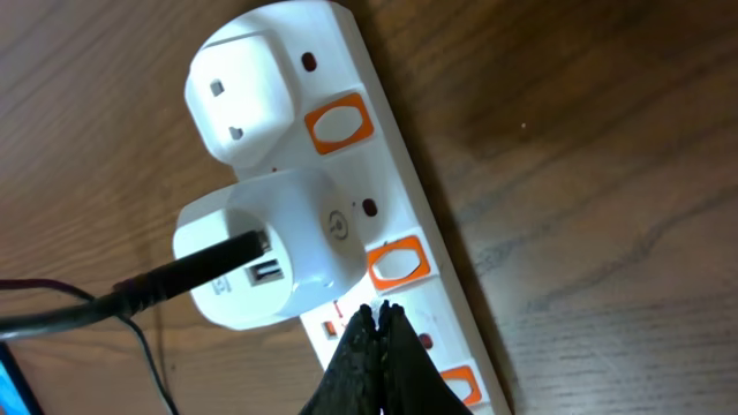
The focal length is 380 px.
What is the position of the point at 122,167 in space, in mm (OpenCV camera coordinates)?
(-147, -23, 225)

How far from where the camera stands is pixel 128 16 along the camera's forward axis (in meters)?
0.19

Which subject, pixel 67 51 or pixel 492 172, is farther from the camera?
pixel 67 51

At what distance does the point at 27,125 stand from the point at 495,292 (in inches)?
12.53

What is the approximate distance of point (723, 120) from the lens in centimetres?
10.7

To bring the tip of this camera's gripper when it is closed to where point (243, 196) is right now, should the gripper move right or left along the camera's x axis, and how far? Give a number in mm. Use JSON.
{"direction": "left", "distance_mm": 37}

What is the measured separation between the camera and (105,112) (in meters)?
0.22

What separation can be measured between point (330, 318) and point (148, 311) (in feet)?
0.56

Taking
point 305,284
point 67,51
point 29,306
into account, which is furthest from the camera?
point 29,306

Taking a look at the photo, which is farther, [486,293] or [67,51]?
[67,51]

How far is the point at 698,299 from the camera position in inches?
4.75

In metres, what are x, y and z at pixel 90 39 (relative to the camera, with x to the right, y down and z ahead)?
(-0.153, -0.093, 0.207)

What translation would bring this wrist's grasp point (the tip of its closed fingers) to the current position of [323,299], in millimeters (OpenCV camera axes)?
(-13, -6, 21)

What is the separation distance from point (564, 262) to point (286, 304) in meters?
0.10

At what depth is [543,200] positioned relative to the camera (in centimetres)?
13.2

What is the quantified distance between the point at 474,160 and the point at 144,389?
304 millimetres

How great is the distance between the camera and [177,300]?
9.38 inches

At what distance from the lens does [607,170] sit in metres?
0.12

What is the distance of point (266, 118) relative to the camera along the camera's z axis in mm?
137

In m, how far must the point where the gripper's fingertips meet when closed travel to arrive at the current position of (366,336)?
0.02

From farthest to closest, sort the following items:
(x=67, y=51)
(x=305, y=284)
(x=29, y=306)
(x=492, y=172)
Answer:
(x=29, y=306), (x=67, y=51), (x=492, y=172), (x=305, y=284)

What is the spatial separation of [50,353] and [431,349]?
38.4cm

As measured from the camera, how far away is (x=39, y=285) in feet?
1.01

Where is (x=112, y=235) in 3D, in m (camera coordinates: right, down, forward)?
(-0.170, 0.020, 0.249)

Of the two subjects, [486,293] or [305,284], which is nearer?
[305,284]

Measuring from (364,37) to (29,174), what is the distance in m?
0.28

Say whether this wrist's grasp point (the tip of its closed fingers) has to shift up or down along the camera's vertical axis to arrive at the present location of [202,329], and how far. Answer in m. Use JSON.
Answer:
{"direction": "down", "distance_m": 0.043}
